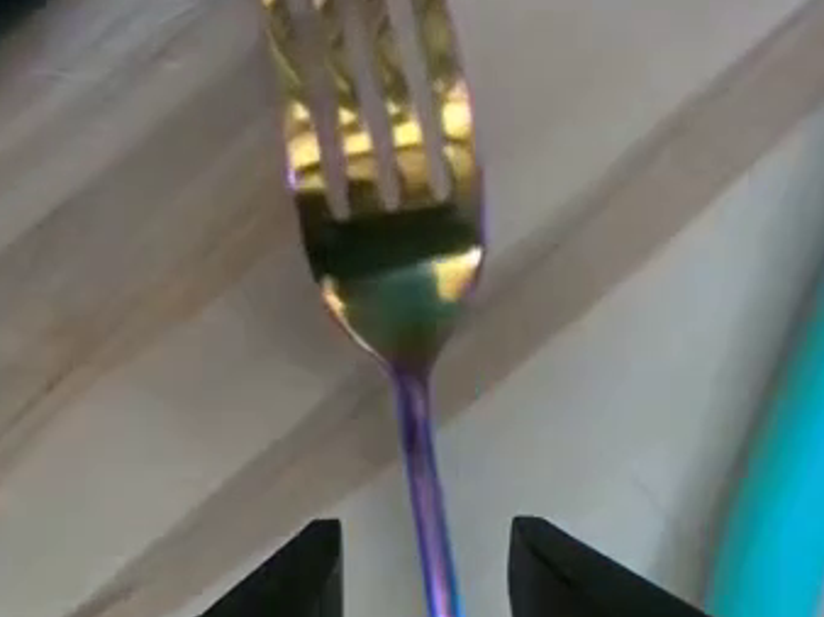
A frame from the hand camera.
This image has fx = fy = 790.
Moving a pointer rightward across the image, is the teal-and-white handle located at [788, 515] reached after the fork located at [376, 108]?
Yes
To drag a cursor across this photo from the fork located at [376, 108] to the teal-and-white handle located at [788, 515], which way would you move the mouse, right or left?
Right
